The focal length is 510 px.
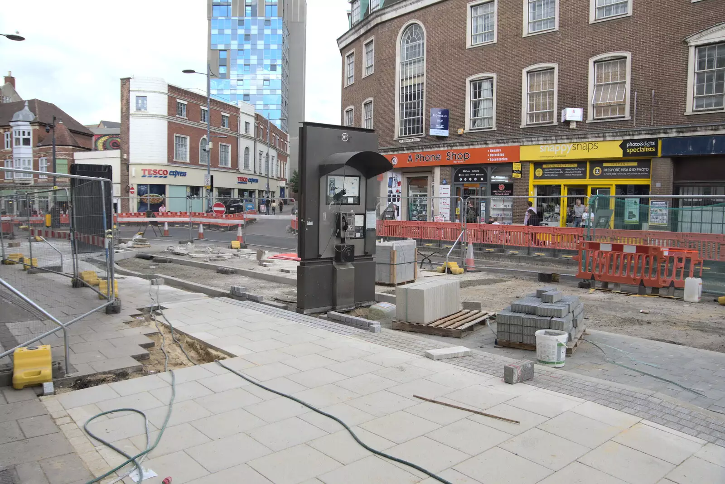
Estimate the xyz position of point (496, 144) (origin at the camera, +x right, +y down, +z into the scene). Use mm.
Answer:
(6940, -5020, 26484)

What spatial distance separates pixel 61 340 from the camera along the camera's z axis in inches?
274

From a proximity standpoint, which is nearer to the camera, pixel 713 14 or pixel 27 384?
pixel 27 384

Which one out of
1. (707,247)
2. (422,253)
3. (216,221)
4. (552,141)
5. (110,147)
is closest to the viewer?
(707,247)

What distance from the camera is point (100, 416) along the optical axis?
15.1 ft

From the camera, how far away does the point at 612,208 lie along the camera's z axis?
1481cm

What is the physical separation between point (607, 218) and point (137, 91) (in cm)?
4536

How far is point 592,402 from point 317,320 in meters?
4.61

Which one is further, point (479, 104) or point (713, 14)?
point (479, 104)

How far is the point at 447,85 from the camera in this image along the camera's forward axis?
28.9 meters

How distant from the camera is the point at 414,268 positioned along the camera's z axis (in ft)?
43.7

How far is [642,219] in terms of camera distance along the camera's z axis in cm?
1441

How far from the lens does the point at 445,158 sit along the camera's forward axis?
28.7 meters

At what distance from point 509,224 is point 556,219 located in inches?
82.6

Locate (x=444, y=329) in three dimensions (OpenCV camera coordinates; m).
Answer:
(1.27, 1.36, 7.97)

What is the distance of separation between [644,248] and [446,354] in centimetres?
847

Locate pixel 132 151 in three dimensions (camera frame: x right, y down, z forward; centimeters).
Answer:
(-2165, -851, 4828)

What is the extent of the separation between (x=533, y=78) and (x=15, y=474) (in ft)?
86.7

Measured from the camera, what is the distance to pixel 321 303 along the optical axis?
9141 millimetres

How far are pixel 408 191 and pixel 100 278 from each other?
2402 cm

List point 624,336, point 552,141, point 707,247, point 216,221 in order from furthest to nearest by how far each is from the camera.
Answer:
point 216,221 > point 552,141 > point 707,247 > point 624,336

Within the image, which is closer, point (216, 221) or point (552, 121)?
point (552, 121)

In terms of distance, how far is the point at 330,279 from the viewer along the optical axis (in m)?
9.22
